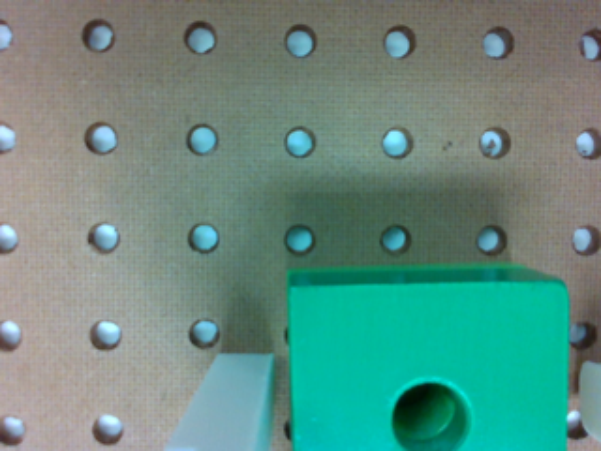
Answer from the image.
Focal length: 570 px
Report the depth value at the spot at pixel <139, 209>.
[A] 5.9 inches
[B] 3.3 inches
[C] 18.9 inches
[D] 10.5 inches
[A] 5.9 inches
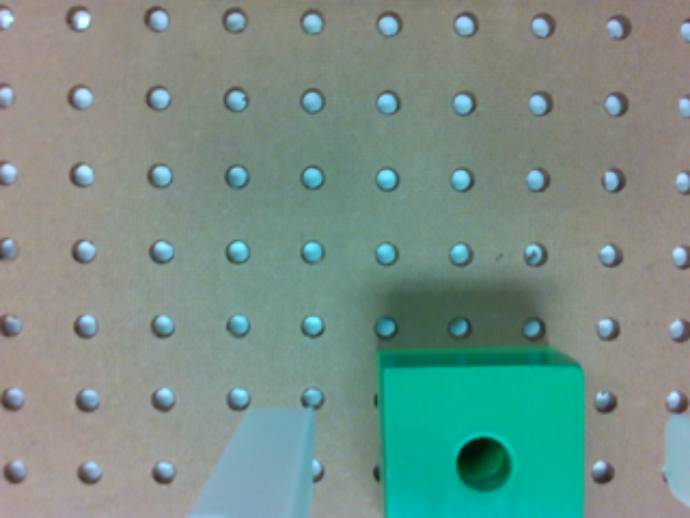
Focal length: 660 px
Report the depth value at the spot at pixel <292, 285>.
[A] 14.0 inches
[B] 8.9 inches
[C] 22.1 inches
[B] 8.9 inches
